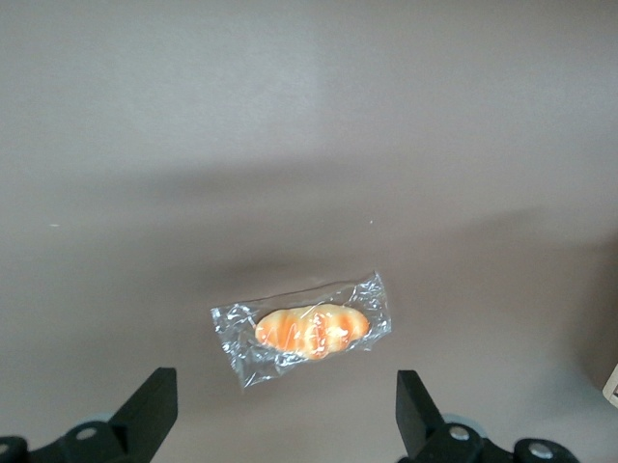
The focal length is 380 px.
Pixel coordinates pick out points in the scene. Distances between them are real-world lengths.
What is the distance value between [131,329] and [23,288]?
0.117 m

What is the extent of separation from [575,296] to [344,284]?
1.155 ft

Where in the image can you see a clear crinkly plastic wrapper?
(304, 328)

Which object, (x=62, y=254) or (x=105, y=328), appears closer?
(x=62, y=254)

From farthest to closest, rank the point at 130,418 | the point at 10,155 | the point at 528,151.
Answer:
the point at 528,151 > the point at 10,155 > the point at 130,418

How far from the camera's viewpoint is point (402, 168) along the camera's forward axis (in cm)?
43.9

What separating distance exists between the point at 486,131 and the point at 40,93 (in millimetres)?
476

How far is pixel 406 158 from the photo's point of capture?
0.437 m

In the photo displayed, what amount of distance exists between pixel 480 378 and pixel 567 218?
0.257 m

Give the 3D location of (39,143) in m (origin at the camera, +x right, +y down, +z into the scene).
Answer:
(-0.266, -0.091, 0.363)

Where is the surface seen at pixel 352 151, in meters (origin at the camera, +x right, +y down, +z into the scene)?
(0.047, -0.096, 0.423)

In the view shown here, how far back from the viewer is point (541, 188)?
0.481 meters

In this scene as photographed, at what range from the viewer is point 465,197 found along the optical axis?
465mm

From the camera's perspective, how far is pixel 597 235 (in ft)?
1.701

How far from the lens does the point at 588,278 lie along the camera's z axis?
0.536 m

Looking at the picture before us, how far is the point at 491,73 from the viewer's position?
43.0 centimetres

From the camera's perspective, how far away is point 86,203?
38.6 cm
